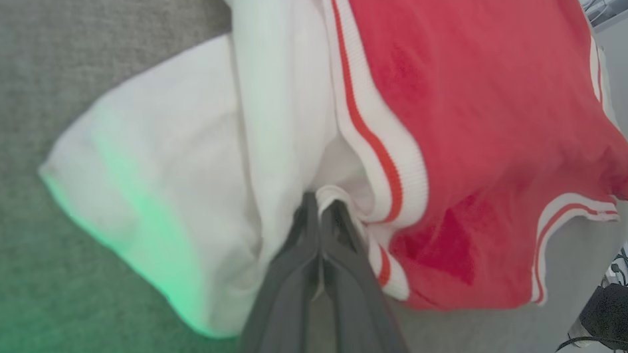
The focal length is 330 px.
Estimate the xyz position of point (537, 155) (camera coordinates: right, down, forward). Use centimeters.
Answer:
(11.0, -1.0, 15.6)

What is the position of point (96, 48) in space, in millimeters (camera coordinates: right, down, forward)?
(-52, -30, 76)

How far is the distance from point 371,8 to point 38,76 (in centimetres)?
9.6

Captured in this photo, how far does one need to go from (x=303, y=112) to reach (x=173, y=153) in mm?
36

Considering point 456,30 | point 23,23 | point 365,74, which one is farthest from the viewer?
point 456,30

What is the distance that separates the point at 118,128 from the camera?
70 millimetres

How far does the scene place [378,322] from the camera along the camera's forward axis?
0.064 m

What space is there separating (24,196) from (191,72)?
0.044 meters

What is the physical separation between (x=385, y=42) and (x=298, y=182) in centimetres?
6.0

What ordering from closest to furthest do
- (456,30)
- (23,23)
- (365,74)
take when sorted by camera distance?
(23,23) < (365,74) < (456,30)

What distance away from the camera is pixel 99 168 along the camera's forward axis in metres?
0.069

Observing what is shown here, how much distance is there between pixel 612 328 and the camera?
2.273 feet

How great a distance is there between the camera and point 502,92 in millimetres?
153

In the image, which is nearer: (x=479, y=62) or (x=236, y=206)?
(x=236, y=206)

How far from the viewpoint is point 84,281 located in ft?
0.242

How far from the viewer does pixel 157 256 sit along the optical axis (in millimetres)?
76

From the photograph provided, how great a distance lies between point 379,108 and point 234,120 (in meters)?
0.046

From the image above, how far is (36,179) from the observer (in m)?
0.069

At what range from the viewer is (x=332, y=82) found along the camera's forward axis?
9.9 cm

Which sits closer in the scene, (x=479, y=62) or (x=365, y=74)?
(x=365, y=74)

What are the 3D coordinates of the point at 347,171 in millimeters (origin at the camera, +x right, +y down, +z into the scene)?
(10, -2, 99)
